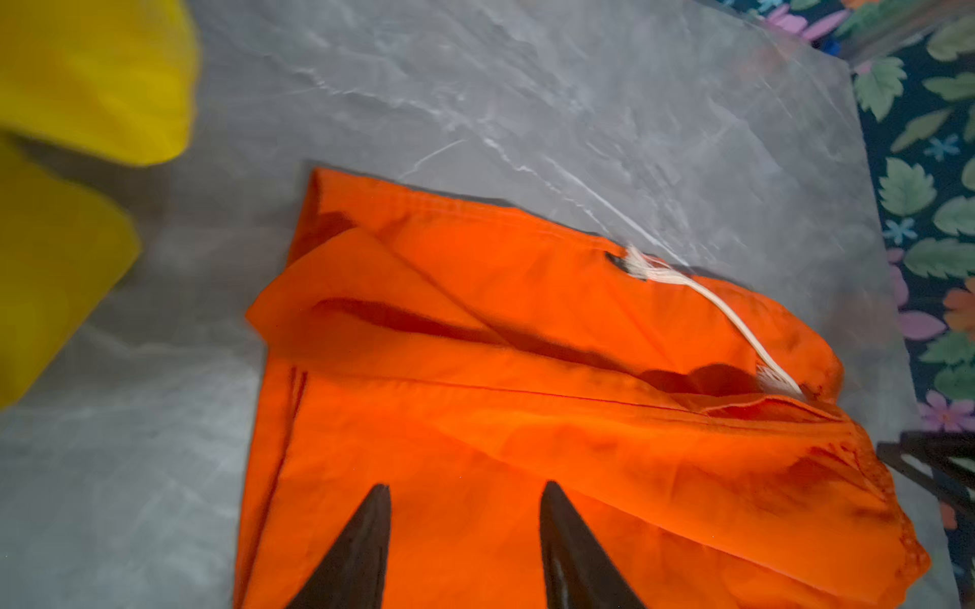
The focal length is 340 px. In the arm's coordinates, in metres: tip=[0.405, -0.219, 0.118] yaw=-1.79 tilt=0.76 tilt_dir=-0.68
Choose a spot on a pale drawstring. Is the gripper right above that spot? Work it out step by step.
Pale drawstring: at (746, 331)
Where the gripper would land: (394, 444)
Offset right in the image ~ 0.280 m
Offset up in the image ~ 0.067 m
Image right, in the arm's axes = (cos(yaw), sin(yaw)) = (cos(-1.79), sin(-1.79)) = (-0.217, -0.976)
Image up, in the arm's axes = (-sin(yaw), cos(yaw)) = (0.976, -0.217)
Move = offset right * image right + offset up * image up = 0.280 * (-0.217, -0.976) + 0.067 * (0.976, -0.217) = (0.005, -0.288) m
Goal = tip + move = (0.405, -0.219) + (0.005, -0.288) = (0.410, -0.507) m
Distance to move = sqrt(0.005**2 + (-0.288)**2) = 0.288 m
Lined up (within 0.02 m)? 0.288 >= 0.02, so no
